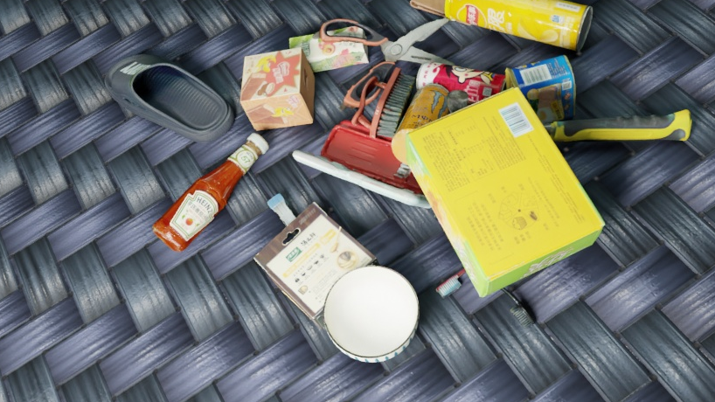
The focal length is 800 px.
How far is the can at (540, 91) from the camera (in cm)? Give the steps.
Edge pixels: (506, 84), (572, 68)
Actual span ~ 9.5 cm
Apparent span = sqrt((572 - 506)**2 + (84 - 68)**2) = 68 px
Distance from the camera = focal length * actual span / apparent span = 800 * 9.5 / 68 = 111.8 cm
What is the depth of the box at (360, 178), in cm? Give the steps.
Edge pixels: (292, 153), (429, 206)
Actual span ~ 20.5 cm
Apparent span = sqrt((429 - 292)**2 + (206 - 153)**2) = 147 px
Distance from the camera = focal length * actual span / apparent span = 800 * 20.5 / 147 = 111.6 cm
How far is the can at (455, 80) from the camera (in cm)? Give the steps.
Edge pixels: (417, 74), (503, 89)
Actual span ~ 12.8 cm
Apparent span = sqrt((503 - 417)**2 + (89 - 74)**2) = 87 px
Distance from the camera = focal length * actual span / apparent span = 800 * 12.8 / 87 = 117.7 cm
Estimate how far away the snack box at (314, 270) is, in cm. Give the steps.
Edge pixels: (254, 258), (321, 320)
Actual span ~ 12.1 cm
Apparent span = sqrt((321 - 254)**2 + (320 - 258)**2) = 91 px
Distance from the camera = focal length * actual span / apparent span = 800 * 12.1 / 91 = 106.4 cm
